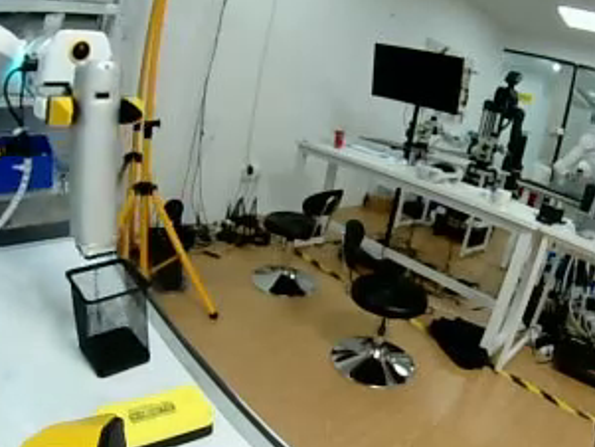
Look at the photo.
- closer: the point at (321, 182) or the point at (356, 155): point at (356, 155)
- est. distance the point at (528, 42) to the point at (578, 56) (m): 0.7
- the point at (528, 42) depth estimate (m): 4.8
- depth offset the point at (309, 40) relative to the point at (530, 236) (m): 1.5
